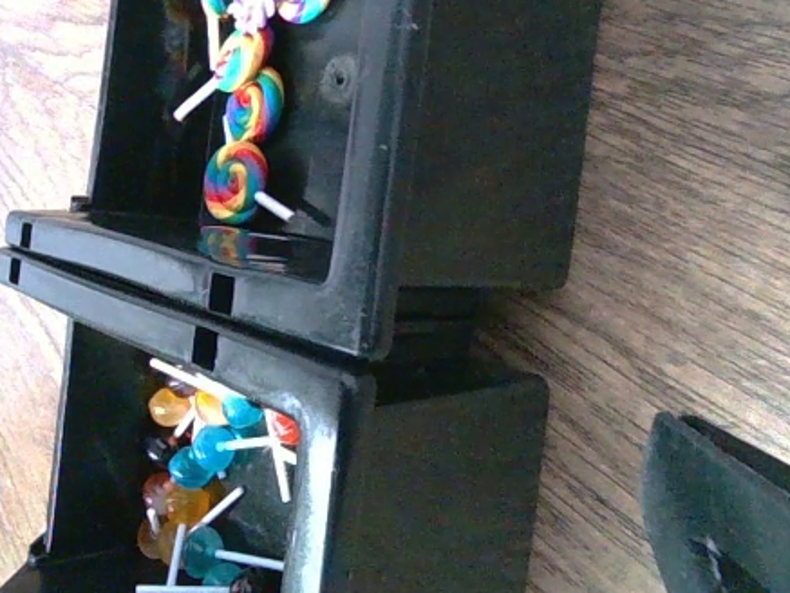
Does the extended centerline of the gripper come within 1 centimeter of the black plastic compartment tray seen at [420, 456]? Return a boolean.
False

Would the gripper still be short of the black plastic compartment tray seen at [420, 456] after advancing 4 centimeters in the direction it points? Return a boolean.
False

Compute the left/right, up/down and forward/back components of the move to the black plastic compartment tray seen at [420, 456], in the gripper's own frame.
1.8 centimeters to the right / 2.1 centimeters down / 2.2 centimeters forward

